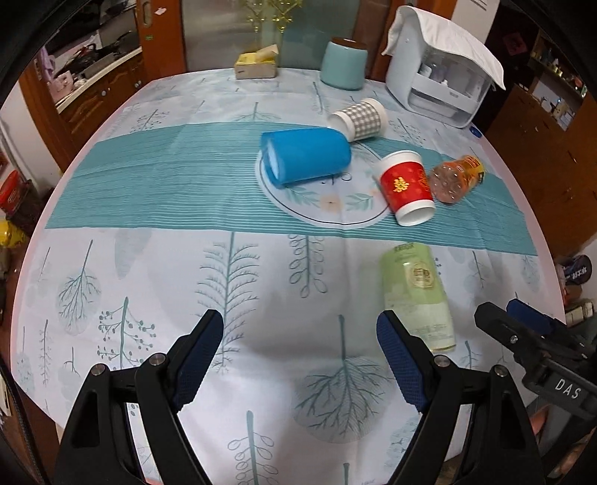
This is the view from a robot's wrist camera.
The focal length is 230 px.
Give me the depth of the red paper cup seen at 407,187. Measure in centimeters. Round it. That's 24 cm.
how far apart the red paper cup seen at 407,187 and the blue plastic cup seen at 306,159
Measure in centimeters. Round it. They're about 12 cm apart.
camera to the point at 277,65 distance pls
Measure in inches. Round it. 21 in from the camera.
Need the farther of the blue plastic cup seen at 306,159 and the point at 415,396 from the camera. The farther one is the blue plastic cup seen at 306,159.
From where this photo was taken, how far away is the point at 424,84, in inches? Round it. I'd estimate 14 in.
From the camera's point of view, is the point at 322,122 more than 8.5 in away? yes
